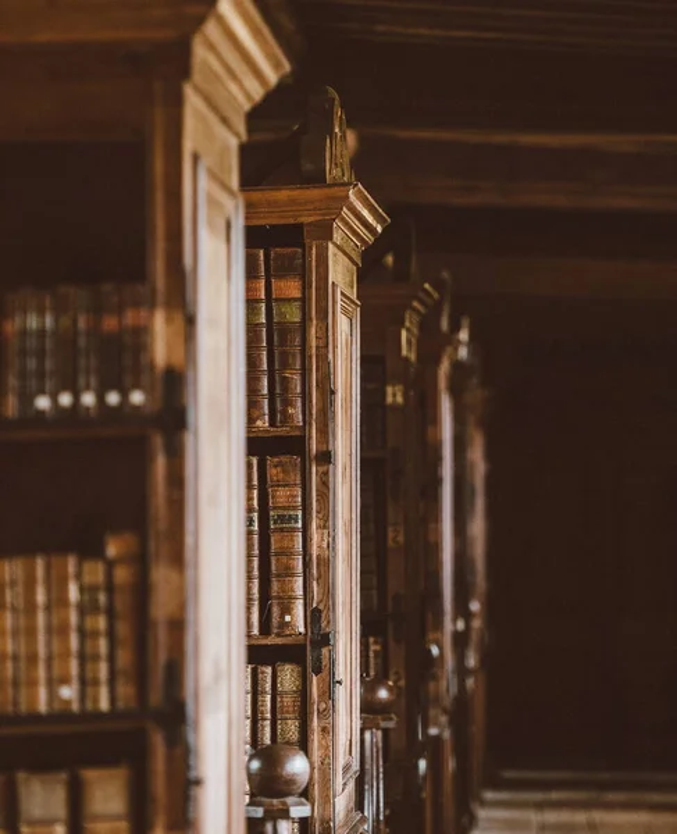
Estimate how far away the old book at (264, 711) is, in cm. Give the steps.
Edges: (263, 665), (263, 746)
Actual span ~ 22.9 cm
Span in pixels = 746 - 665 = 81 px
Focal length ~ 2310 px
Distance from the camera = focal length * actual span / span in pixels = 2310 * 22.9 / 81 = 653.1 cm
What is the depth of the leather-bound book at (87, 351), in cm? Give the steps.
Edges: (87, 286), (87, 415)
Actual span ~ 23.3 cm
Span in pixels = 415 - 286 = 129 px
Distance from the camera = focal length * actual span / span in pixels = 2310 * 23.3 / 129 = 417.2 cm
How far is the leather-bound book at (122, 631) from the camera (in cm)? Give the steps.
Edges: (122, 532), (122, 709)
Actual span ~ 32.0 cm
Span in pixels = 709 - 532 = 177 px
Distance from the camera = focal length * actual span / span in pixels = 2310 * 32.0 / 177 = 417.6 cm
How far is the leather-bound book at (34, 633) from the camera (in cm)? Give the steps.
Edges: (30, 555), (33, 712)
Actual span ~ 28.5 cm
Span in pixels = sqrt((33 - 30)**2 + (712 - 555)**2) = 157 px
Distance from the camera = focal length * actual span / span in pixels = 2310 * 28.5 / 157 = 419.3 cm
